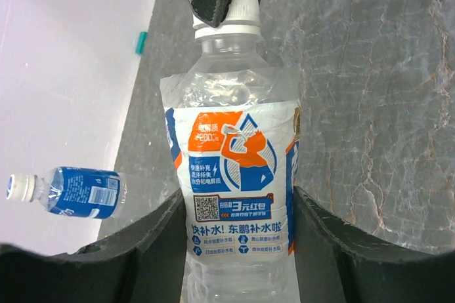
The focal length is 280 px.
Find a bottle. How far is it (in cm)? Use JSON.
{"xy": [83, 193], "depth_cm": 34.6}
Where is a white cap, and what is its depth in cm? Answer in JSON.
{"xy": [21, 186], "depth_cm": 31.6}
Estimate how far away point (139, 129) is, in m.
0.589
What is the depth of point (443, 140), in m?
0.210
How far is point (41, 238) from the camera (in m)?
0.623
